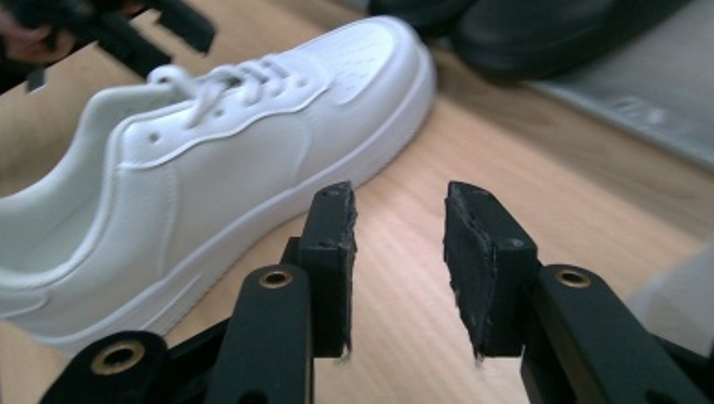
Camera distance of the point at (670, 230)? The depth is 19.1 centimetres.
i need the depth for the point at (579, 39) Around 23.4 centimetres.
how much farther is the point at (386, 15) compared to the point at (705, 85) Just about 6.9 centimetres.
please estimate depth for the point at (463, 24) 26.2 centimetres, roughly.
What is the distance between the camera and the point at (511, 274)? 7.4 centimetres from the camera.
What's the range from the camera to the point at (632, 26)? About 24.3 centimetres.
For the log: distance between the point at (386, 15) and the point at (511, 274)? ~27.0 centimetres
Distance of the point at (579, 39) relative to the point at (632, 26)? Approximately 4.3 centimetres.
